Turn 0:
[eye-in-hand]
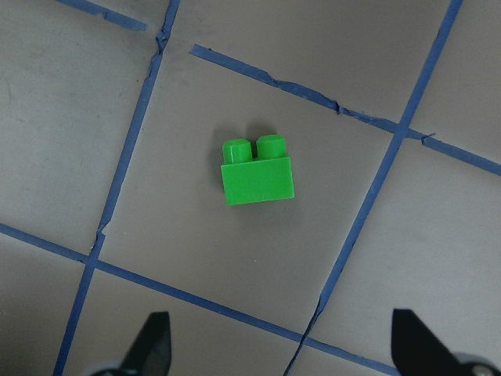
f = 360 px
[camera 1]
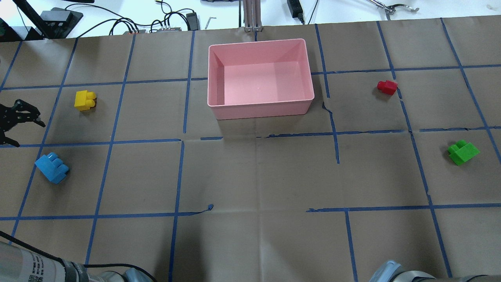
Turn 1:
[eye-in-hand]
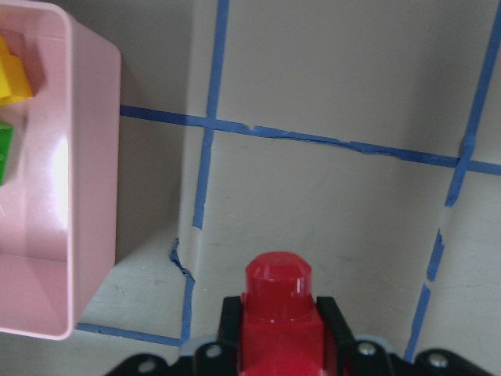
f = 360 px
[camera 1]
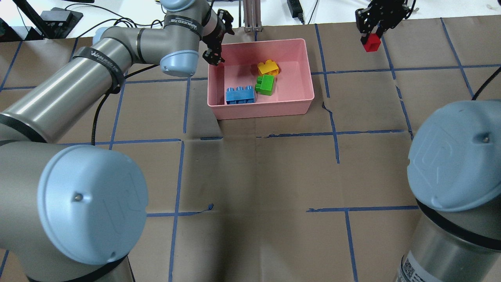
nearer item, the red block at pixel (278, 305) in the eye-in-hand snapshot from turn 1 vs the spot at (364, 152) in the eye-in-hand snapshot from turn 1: red block at pixel (278, 305) in the eye-in-hand snapshot from turn 1
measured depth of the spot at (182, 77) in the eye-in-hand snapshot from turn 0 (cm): 33.9
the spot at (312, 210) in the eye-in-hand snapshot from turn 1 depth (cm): 34.8
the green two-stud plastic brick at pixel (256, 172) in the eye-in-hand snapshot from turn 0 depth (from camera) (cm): 32.1
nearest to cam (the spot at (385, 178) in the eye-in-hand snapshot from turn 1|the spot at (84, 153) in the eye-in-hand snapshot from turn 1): spot at (84, 153) in the eye-in-hand snapshot from turn 1
